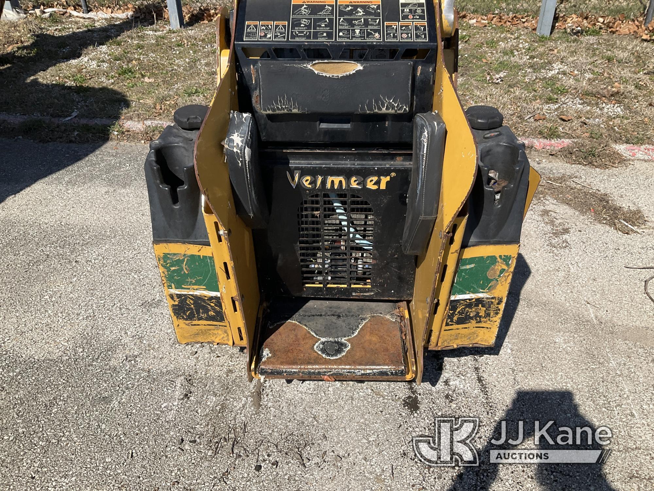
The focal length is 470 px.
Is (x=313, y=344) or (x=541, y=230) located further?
(x=541, y=230)

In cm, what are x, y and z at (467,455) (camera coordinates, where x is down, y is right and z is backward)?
(116, 77, -257)

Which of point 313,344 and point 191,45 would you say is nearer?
point 313,344

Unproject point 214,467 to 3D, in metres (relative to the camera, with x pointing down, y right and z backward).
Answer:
(1.20, -0.61, -2.52)

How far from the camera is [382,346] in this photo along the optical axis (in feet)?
9.46

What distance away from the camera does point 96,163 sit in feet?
18.0

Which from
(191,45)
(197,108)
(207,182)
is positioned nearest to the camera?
(207,182)

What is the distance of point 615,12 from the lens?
883 cm

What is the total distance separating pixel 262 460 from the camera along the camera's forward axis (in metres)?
2.55

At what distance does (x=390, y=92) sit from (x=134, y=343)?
238cm

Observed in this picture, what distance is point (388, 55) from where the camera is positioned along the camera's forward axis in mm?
2508

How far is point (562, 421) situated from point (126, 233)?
380 cm

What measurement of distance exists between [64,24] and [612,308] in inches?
416

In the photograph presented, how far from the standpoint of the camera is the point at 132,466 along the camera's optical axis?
8.29 feet

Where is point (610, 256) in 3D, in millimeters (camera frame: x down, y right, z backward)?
(92, 2452, -4031)

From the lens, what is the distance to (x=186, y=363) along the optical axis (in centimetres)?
310

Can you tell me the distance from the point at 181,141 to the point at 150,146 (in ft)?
0.75

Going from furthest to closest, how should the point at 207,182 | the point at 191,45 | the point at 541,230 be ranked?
the point at 191,45 > the point at 541,230 > the point at 207,182

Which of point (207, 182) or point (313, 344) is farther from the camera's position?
point (313, 344)

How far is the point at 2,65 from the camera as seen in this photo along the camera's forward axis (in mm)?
7625

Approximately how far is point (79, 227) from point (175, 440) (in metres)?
2.67

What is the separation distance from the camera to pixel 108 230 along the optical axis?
4.39m

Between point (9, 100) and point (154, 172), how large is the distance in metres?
5.92
